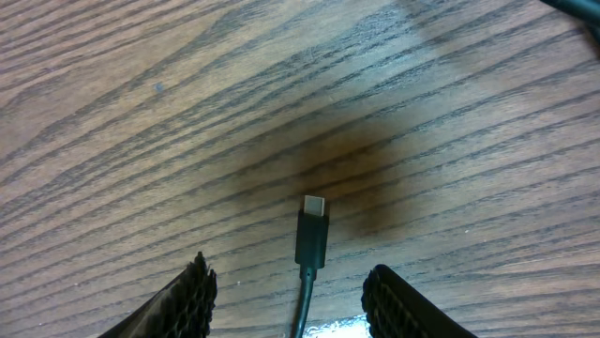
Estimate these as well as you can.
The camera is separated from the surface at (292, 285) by 12.6 centimetres.
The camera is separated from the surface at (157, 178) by 12.9 centimetres.
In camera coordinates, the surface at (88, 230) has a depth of 13.8 centimetres.
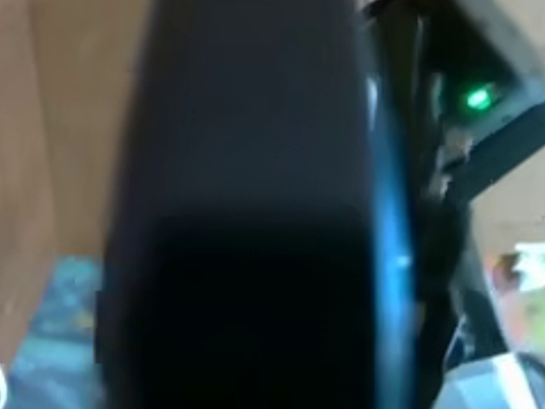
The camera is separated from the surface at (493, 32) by 25.4 centimetres.
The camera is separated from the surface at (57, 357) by 110.9 centimetres.
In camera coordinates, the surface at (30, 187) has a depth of 89.3 centimetres.
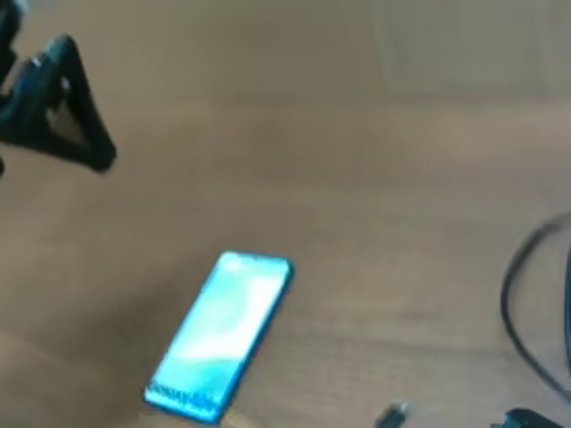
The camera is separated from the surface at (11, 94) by 32.5 centimetres.
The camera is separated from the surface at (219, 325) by 57.0 centimetres.
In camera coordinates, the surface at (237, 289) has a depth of 59.2 centimetres.
